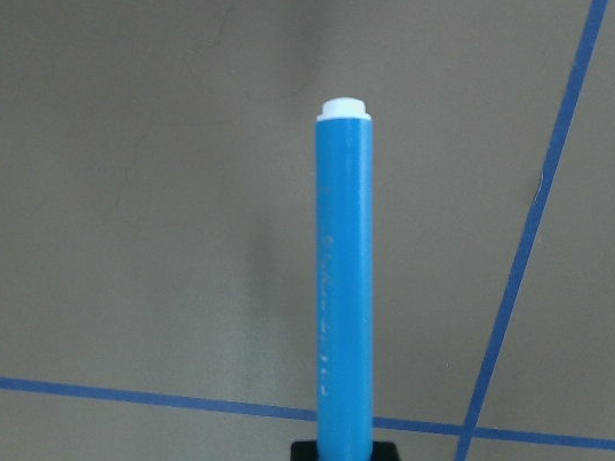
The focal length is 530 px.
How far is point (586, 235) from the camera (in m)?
0.377
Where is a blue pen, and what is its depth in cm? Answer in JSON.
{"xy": [344, 128], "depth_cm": 13.9}
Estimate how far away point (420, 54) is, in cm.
33.5
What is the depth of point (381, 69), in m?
0.337
